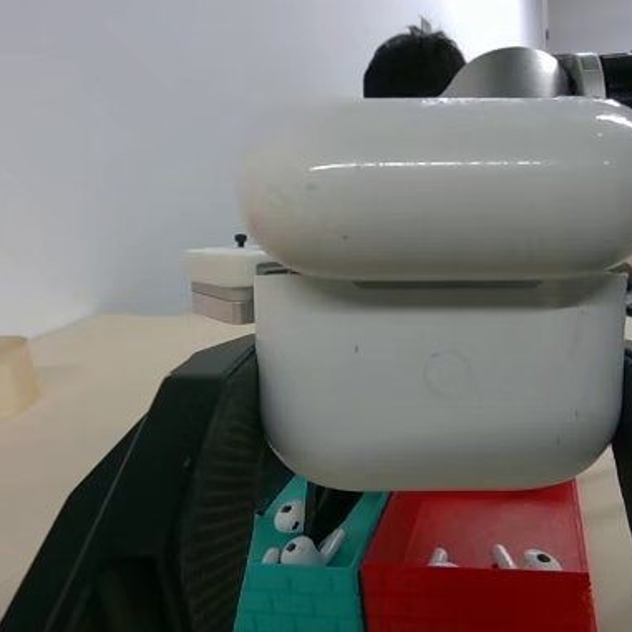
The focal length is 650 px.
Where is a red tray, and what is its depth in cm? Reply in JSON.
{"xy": [470, 614], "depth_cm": 20.0}
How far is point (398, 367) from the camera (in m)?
0.082
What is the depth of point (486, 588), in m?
0.195
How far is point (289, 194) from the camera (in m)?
0.072
